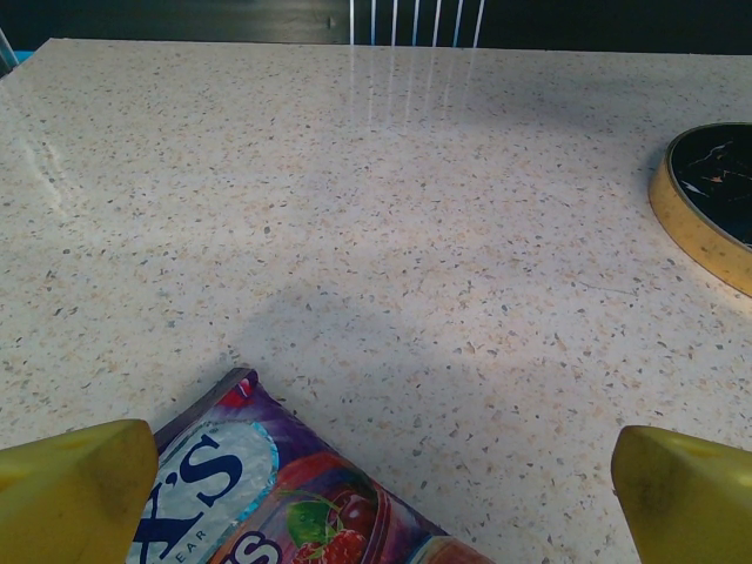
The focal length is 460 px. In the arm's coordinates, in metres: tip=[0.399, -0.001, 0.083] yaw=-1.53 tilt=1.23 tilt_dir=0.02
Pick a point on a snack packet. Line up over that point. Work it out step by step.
Snack packet: pixel (295, 505)
Where the gripper would land: (374, 517)
Gap right in the image ≈ -0.022 m
Gap up in the image ≈ 0.001 m
Image right, in the arm's axes = (cos(yaw), sin(yaw)) = (cos(-1.53), sin(-1.53)) = (0.041, -0.999)
Image up, in the arm's axes = (-sin(yaw), cos(yaw)) = (0.999, 0.041)
Move = gap right × image right + gap up × image up = -0.022 × (0.041, -0.999) + 0.001 × (0.999, 0.041) = (0.000, 0.022) m
New position = tip + move = (0.399, -0.001) + (0.000, 0.022) = (0.399, 0.021) m
Length of the move = √(0.000² + 0.022²) = 0.022 m
Lined up before the move (within 0.02 m)? 0.022 ≥ 0.02, so no
